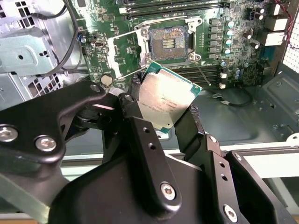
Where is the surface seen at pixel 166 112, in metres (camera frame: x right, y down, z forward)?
(0.014, 0.001, 0.154)

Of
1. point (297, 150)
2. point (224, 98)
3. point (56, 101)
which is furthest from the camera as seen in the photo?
point (224, 98)

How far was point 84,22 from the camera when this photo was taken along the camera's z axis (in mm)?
279

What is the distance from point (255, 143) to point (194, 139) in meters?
0.131

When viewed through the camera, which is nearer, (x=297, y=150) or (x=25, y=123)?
(x=25, y=123)

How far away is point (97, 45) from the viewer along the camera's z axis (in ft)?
0.965

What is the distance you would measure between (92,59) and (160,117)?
0.694ft

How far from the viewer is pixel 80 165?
0.244 m

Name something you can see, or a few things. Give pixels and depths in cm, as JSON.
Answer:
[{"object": "cpu cover", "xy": [122, 49], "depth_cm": 30.2}]

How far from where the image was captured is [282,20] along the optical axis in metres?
0.244

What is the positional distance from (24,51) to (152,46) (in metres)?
0.175

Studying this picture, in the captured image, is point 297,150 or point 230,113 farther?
point 230,113

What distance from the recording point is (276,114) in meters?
0.248

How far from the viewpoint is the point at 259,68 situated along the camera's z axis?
30.7cm

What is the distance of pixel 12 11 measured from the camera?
9.63 inches

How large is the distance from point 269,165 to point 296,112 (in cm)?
7.2

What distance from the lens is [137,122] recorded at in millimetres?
90

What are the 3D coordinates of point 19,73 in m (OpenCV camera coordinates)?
(-0.171, -0.050, 0.241)
